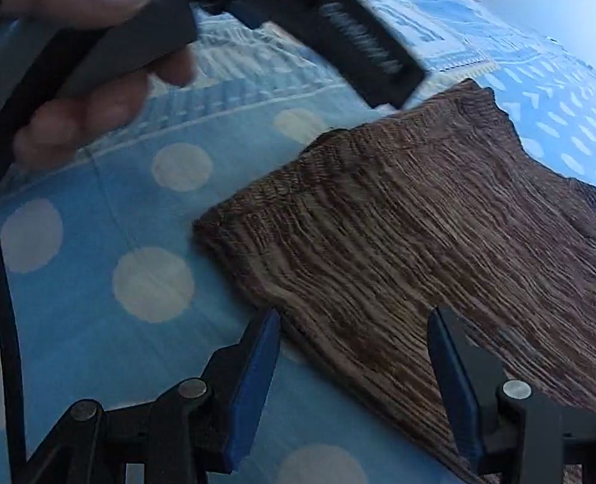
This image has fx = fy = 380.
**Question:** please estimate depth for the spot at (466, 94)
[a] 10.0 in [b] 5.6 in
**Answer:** [a] 10.0 in

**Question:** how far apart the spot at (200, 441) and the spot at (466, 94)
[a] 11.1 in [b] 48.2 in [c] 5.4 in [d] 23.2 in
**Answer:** [a] 11.1 in

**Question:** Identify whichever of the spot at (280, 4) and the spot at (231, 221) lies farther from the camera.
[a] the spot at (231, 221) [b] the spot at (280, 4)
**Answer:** [a] the spot at (231, 221)

